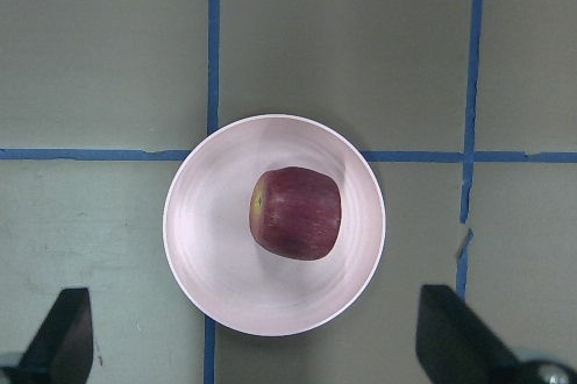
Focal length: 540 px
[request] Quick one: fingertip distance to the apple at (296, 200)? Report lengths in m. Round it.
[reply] approx. 0.27 metres
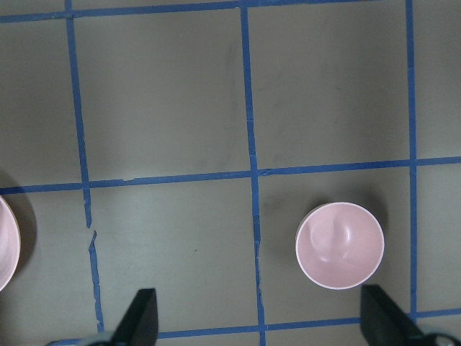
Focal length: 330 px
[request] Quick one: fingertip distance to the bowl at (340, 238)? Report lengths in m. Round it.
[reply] approx. 0.37 metres
